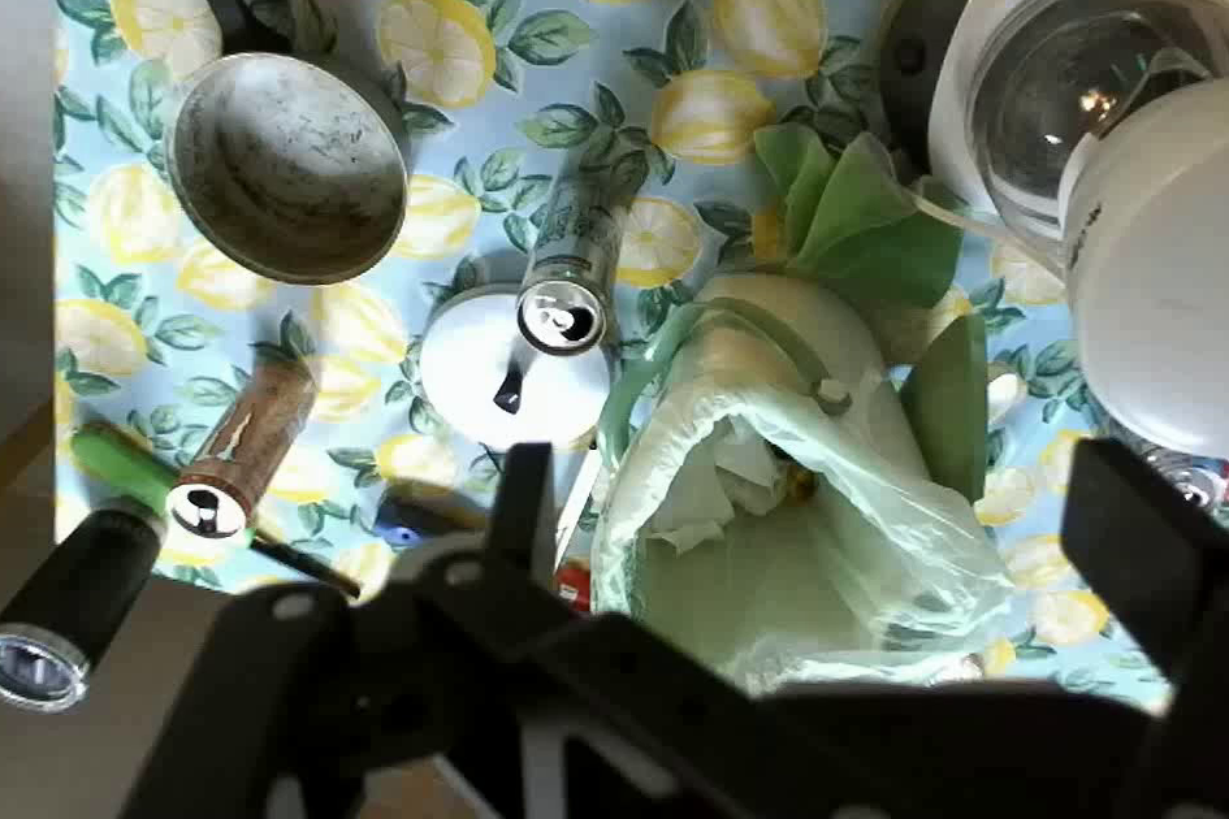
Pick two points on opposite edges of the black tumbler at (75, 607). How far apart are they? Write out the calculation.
Physical size ≈ 8.5 cm
Opposite edges: (34, 572), (112, 638)
Apparent size = √((112 − 34)² + (638 − 572)²) = 102 px
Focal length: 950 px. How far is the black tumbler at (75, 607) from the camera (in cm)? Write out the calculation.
Depth = focal length × physical size ÷ apparent size = 950 × 8.5 ÷ 102 = 79.2 cm
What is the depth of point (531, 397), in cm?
76.2
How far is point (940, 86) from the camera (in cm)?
57.7
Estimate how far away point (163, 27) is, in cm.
63.3
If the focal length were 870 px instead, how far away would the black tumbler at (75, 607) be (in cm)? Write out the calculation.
Depth = focal length × physical size ÷ apparent size = 870 × 8.5 ÷ 102 = 72.5 cm
